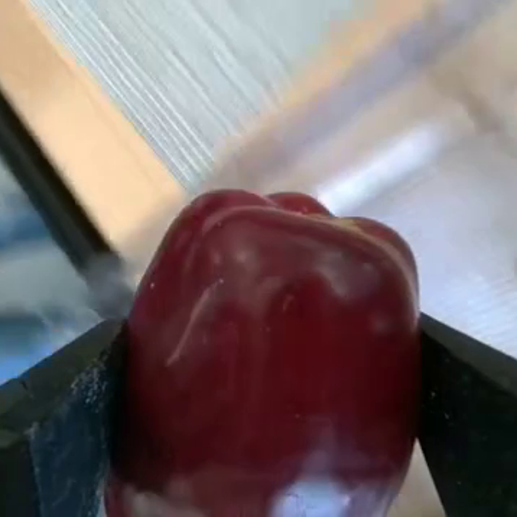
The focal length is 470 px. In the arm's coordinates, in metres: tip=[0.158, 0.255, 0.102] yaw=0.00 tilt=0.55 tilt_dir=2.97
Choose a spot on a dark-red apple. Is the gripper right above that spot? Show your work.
Dark-red apple: pixel (267, 351)
Going straight down, the gripper lands at: (257, 335)
Gap right in the picture ≈ 0.014 m
Gap up in the picture ≈ 0.011 m (measured parallel to the ground, though from here the point appears below the landing spot)
Picture right, in the arm's axes = (cos(yaw), sin(yaw)) = (cos(0.00), sin(0.00)) = (1.000, 0.000)
Picture up, in the arm's axes = (-sin(yaw), cos(yaw)) = (0.000, 1.000)
Move = gap right × picture right + gap up × picture up = 0.014 × (1.000, 0.000) + 0.011 × (0.000, 1.000) = (0.014, 0.011) m
Goal = tip + move = (0.158, 0.255) + (0.014, 0.011) = (0.172, 0.266) m
Length of the move = √(0.014² + 0.011²) = 0.018 m
Lined up (within 0.02 m)? 0.018 < 0.02, so yes
